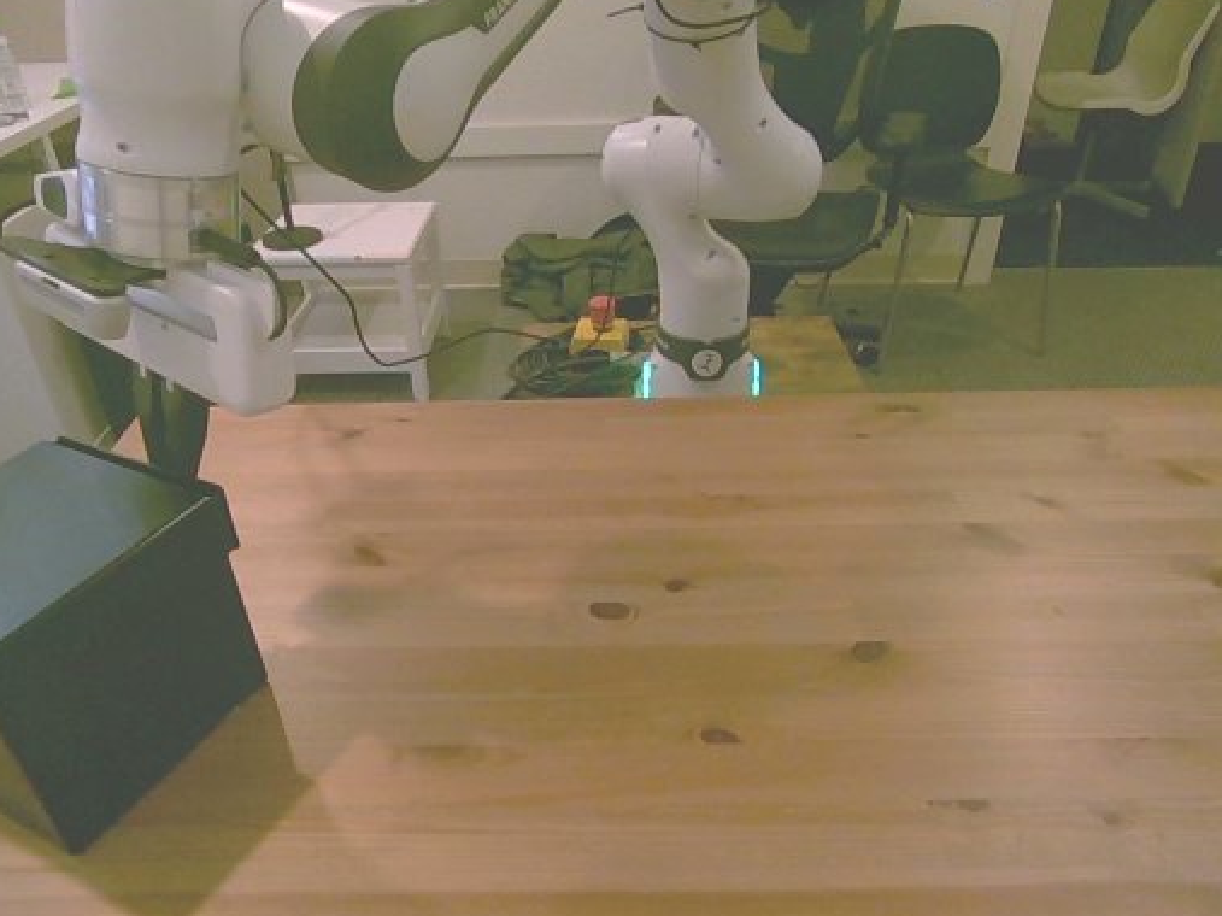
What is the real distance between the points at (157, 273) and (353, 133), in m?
0.14
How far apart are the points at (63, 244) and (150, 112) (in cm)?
14.0
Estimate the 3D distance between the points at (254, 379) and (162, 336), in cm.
7.5
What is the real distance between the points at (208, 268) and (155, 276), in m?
0.04
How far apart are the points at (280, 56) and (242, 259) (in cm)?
11.3
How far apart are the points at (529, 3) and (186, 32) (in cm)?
21.3
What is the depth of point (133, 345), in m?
0.57
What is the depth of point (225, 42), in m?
0.50
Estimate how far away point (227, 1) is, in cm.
49.5
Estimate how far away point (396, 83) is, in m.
0.50
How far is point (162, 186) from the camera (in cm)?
50.6
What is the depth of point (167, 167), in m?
0.50
